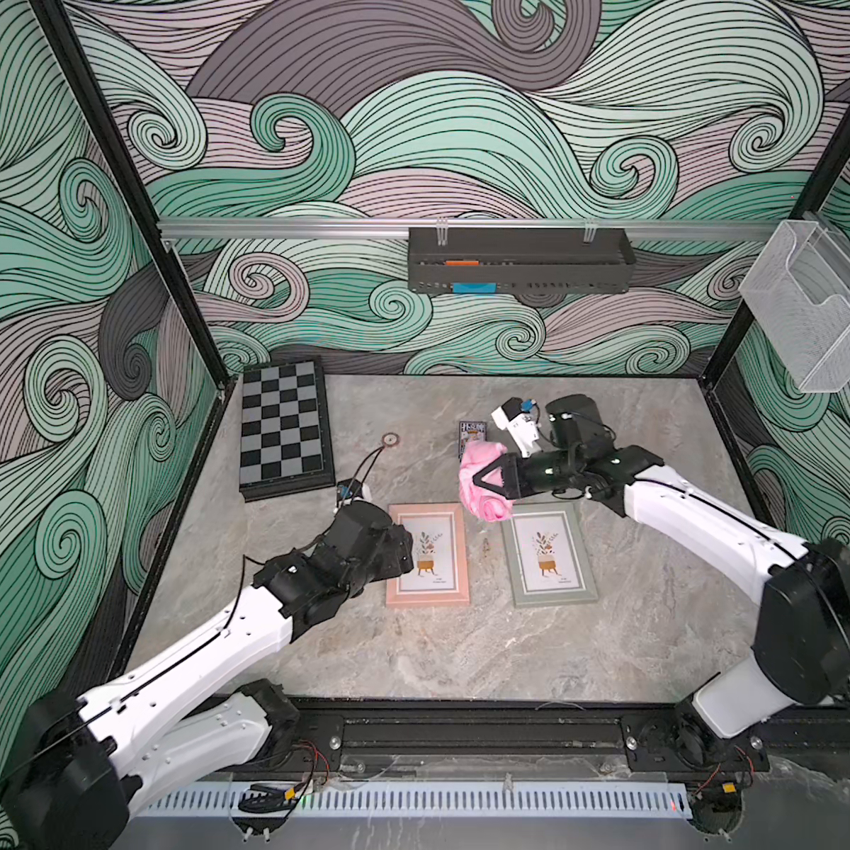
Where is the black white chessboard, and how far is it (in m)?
(285, 440), 1.066 m
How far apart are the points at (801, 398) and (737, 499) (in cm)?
22.4
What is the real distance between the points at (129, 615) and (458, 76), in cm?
106.3
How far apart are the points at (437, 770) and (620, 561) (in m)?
0.457
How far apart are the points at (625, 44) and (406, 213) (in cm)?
43.1
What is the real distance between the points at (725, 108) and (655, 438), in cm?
61.7
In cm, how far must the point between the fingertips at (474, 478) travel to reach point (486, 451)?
5.3
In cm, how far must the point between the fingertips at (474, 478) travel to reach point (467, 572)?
19.6
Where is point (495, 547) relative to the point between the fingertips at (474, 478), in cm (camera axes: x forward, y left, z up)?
13.6, -4.6, -14.5
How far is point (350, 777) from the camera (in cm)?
71.9
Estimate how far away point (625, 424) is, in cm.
114.9
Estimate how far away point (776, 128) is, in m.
0.849
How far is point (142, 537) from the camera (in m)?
0.963
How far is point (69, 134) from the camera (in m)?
0.782
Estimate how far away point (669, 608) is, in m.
0.882
